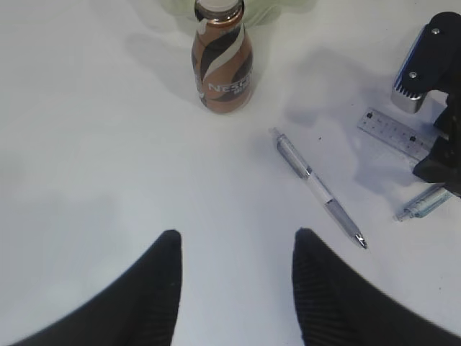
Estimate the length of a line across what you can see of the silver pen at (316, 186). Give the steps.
Real size ≈ 15.1 cm
Opposite edges: (271, 129), (365, 248)
Size in the image = √((365 − 271)² + (248 − 129)²) = 152 px
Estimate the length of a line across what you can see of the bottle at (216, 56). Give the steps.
Real size ≈ 5.3 cm
Opposite edges: (191, 56), (252, 56)
Size in the image = 252 − 191 = 61 px
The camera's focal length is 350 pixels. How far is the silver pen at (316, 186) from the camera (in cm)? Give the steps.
Depth = focal length × real size / size in the image = 350 × 15.1 / 152 = 34.8 cm
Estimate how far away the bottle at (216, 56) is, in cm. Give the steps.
Depth = focal length × real size / size in the image = 350 × 5.3 / 61 = 30.4 cm
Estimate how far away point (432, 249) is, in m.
0.344
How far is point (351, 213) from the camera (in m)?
0.355
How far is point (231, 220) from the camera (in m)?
0.354
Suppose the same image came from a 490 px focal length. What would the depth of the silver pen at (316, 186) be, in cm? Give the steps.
Depth = focal length × real size / size in the image = 490 × 15.1 / 152 = 48.7 cm
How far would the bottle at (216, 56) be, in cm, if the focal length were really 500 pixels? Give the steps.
Depth = focal length × real size / size in the image = 500 × 5.3 / 61 = 43.4 cm
